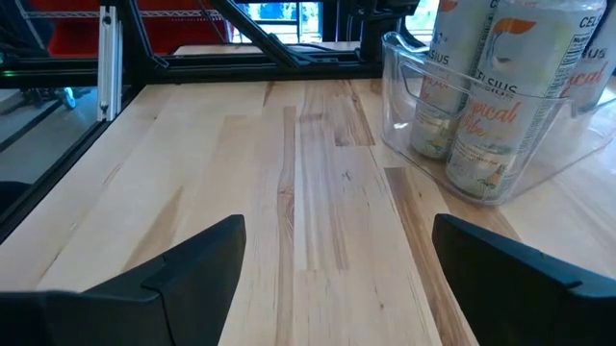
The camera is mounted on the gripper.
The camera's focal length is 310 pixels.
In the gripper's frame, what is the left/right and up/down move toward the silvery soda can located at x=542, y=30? right: 4.9 inches, up: 2.8 inches
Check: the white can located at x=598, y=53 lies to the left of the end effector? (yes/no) no
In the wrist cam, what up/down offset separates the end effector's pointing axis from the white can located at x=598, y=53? up: 2.3 inches
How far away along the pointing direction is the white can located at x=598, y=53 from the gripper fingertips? 5.0 inches
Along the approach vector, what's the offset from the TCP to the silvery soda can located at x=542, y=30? 4.1 inches
